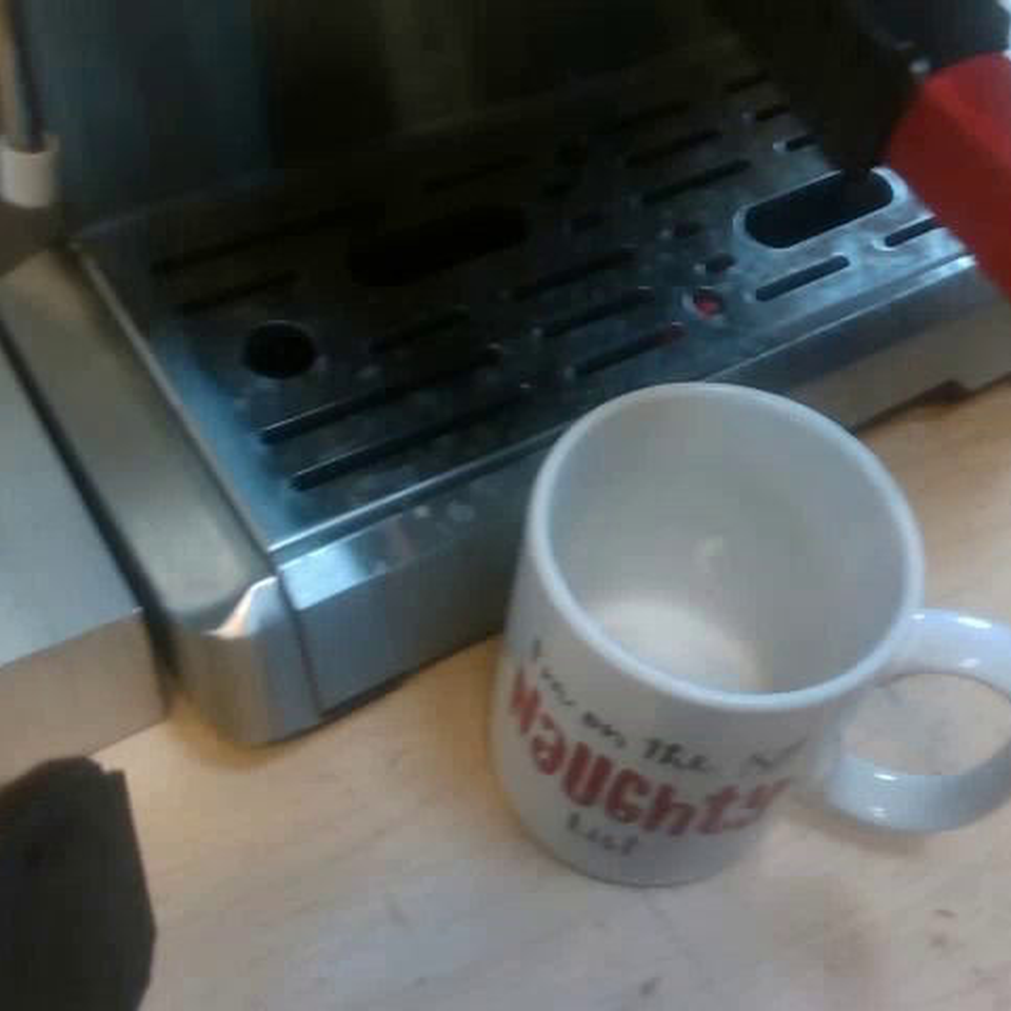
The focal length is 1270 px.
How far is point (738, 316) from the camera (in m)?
0.347
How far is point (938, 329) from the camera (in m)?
0.368
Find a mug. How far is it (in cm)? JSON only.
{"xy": [702, 632], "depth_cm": 33.9}
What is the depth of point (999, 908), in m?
0.319
